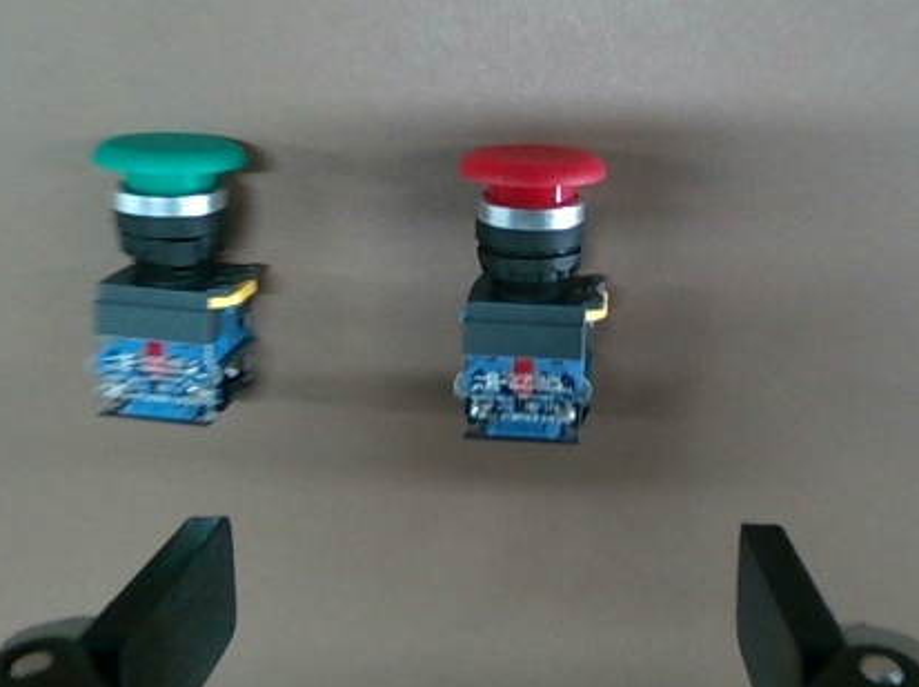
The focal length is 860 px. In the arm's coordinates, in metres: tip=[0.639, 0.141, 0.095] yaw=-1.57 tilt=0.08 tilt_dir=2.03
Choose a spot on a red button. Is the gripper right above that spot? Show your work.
Red button: at (526, 296)
Spot straight below the gripper: (526, 411)
Error right in the picture ~ 0.000 m
Error up in the picture ~ 0.032 m
Picture right, in the arm's axes = (cos(yaw), sin(yaw)) = (cos(-1.57), sin(-1.57)) = (0.001, -1.000)
Picture up, in the arm's axes = (-sin(yaw), cos(yaw)) = (1.000, 0.001)
Move = error right * picture right + error up * picture up = 0.000 * (0.001, -1.000) + 0.032 * (1.000, 0.001) = (0.032, 0.000) m
New position = tip + move = (0.639, 0.141) + (0.032, 0.000) = (0.671, 0.141) m
Distance to move = sqrt(0.032**2 + 0.000**2) = 0.032 m
Lined up (within 0.02 m)? 0.032 >= 0.02, so no
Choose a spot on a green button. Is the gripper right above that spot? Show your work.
Green button: at (168, 276)
Spot straight below the gripper: (526, 411)
Error right in the picture ~ -0.099 m
Error up in the picture ~ 0.037 m
Picture right, in the arm's axes = (cos(yaw), sin(yaw)) = (cos(-1.57), sin(-1.57)) = (0.001, -1.000)
Picture up, in the arm's axes = (-sin(yaw), cos(yaw)) = (1.000, 0.001)
Move = error right * picture right + error up * picture up = -0.099 * (0.001, -1.000) + 0.037 * (1.000, 0.001) = (0.037, 0.099) m
New position = tip + move = (0.639, 0.141) + (0.037, 0.099) = (0.676, 0.240) m
Distance to move = sqrt(0.037**2 + 0.099**2) = 0.106 m
Lined up (within 0.02 m)? 0.106 >= 0.02, so no
